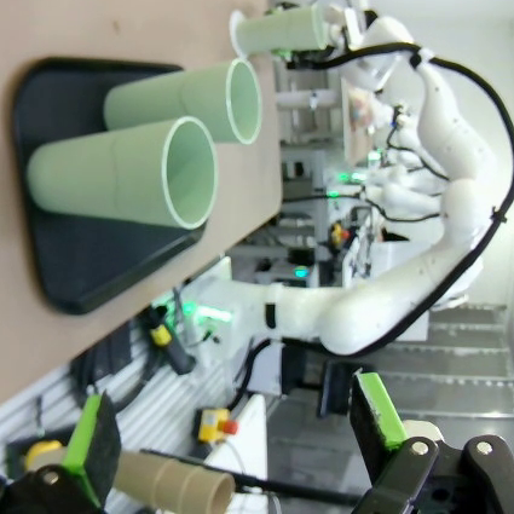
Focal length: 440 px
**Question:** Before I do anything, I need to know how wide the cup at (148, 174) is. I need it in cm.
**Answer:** 7.1 cm

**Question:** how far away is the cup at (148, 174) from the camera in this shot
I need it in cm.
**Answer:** 30.8 cm

